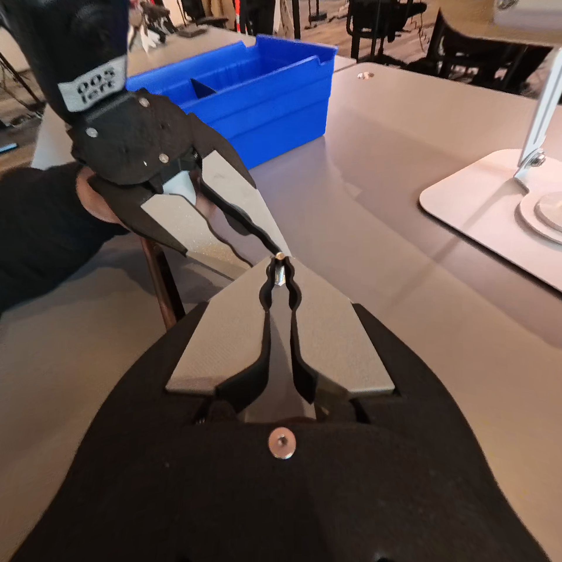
The distance between the lens and pixel (49, 356) is 21.7 centimeters.
Seen from the camera, of pixel (416, 348) and pixel (505, 220) the further one is pixel (505, 220).
The distance between the lens and pixel (41, 193) is 21.1 centimeters.
The actual distance between pixel (505, 220) and pixel (86, 7) is close to 32.8 centimeters.
The depth of pixel (366, 288) is 21.2 centimeters.
